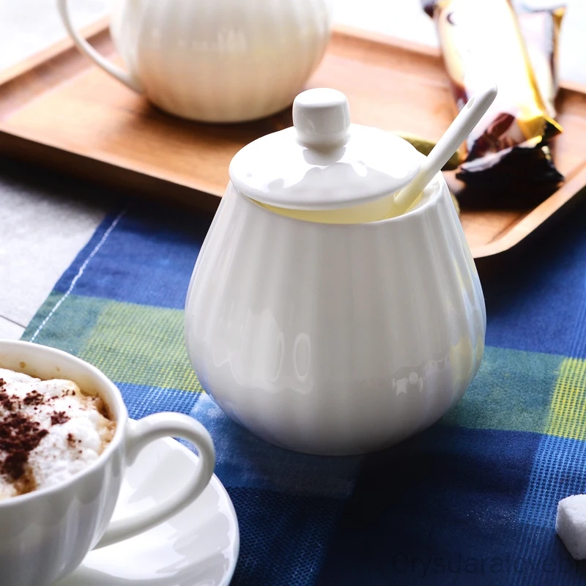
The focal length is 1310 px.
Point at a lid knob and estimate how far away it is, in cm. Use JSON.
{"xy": [321, 117], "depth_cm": 41.0}
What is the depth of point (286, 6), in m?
0.622
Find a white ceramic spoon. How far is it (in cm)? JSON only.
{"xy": [444, 149], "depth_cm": 41.8}
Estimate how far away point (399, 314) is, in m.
0.412
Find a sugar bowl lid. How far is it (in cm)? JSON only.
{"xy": [323, 160], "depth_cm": 41.3}
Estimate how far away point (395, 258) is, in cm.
40.9
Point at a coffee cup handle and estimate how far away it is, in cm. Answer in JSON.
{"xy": [182, 495], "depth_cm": 39.6}
